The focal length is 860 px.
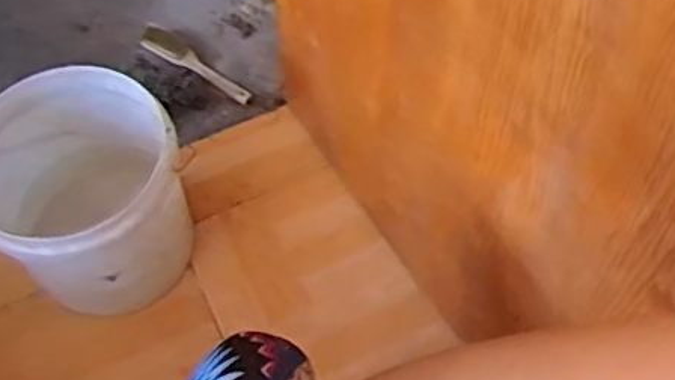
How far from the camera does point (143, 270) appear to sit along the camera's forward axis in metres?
1.096

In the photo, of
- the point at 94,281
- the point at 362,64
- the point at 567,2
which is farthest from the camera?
the point at 94,281

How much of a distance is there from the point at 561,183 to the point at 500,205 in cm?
12.6

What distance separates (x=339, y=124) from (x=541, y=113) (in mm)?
446

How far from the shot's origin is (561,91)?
25.19 inches

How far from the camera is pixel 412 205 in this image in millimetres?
1046

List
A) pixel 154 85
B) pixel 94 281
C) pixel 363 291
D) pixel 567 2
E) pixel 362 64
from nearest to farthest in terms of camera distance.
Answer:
pixel 567 2 → pixel 362 64 → pixel 94 281 → pixel 363 291 → pixel 154 85

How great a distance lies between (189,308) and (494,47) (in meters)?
0.678

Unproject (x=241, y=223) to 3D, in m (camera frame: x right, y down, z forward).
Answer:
(-0.138, 0.049, 1.244)

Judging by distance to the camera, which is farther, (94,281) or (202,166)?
(202,166)

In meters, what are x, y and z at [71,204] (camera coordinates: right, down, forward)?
(-0.371, 0.020, 1.206)

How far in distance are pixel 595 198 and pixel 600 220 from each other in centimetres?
2.1

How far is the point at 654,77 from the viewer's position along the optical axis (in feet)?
1.747

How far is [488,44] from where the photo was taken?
0.698 metres

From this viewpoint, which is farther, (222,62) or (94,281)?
(222,62)

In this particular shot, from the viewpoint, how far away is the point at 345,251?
4.011ft

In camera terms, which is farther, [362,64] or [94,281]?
[94,281]

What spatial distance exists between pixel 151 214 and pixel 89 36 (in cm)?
61.2

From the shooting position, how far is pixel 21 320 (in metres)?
1.179

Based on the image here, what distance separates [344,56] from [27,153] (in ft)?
1.487

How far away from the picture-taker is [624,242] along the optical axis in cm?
65.9

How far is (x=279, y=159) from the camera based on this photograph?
1.263 m

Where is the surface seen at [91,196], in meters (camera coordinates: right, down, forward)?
(-0.346, 0.009, 1.214)
